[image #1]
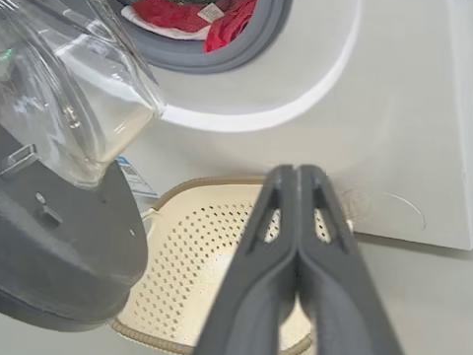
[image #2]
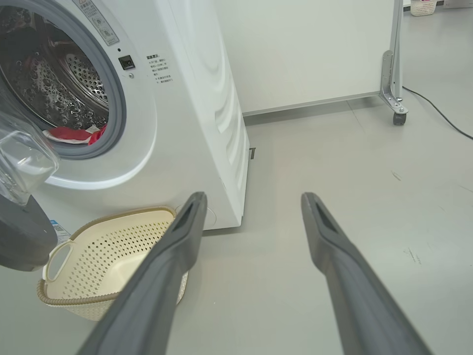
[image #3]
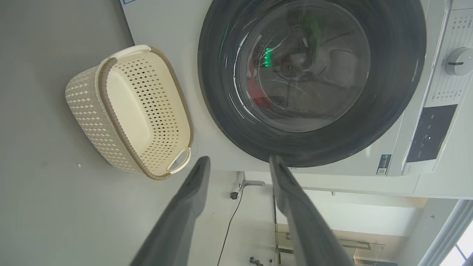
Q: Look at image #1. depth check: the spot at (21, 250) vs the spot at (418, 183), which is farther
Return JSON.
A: {"value": "spot at (418, 183)"}
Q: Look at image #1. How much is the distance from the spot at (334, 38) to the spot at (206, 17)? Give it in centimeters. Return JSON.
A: {"value_cm": 17.7}
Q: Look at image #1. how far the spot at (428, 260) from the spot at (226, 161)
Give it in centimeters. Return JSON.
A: {"value_cm": 27.9}
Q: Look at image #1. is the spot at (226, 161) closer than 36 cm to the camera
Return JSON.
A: {"value": false}
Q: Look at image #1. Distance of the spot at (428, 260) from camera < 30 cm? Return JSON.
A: {"value": false}
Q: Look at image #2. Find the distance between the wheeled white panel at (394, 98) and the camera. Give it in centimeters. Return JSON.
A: {"value_cm": 86.8}
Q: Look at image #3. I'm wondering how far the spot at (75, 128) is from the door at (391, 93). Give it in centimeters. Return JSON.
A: {"value_cm": 62.2}
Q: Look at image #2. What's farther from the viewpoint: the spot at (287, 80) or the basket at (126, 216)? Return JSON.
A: {"value": "spot at (287, 80)"}
